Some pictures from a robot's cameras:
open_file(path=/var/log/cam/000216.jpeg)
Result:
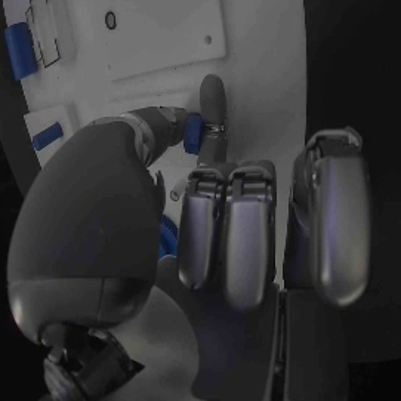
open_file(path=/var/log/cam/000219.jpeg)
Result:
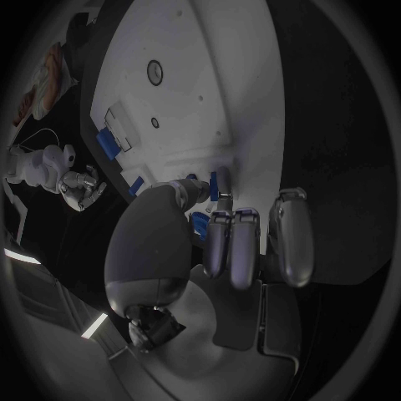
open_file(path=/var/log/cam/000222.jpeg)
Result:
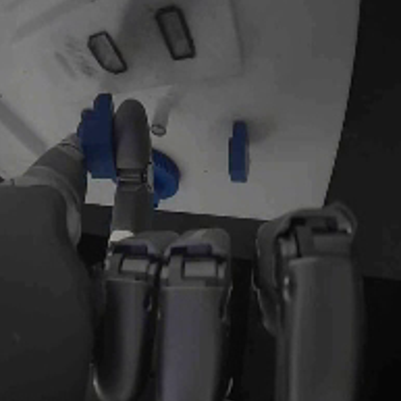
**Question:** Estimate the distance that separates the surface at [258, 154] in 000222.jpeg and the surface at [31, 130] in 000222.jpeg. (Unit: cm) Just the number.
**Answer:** 18.1

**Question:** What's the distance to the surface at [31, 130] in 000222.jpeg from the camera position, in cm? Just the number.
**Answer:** 20.6

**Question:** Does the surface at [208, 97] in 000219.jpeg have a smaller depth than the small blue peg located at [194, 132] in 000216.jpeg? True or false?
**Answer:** true

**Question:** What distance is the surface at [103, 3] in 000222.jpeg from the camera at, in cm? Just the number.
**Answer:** 10.4

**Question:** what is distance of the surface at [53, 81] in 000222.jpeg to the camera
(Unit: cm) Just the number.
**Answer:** 14.5

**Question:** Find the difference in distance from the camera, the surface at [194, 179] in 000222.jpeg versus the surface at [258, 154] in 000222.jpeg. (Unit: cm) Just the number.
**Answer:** 4.3

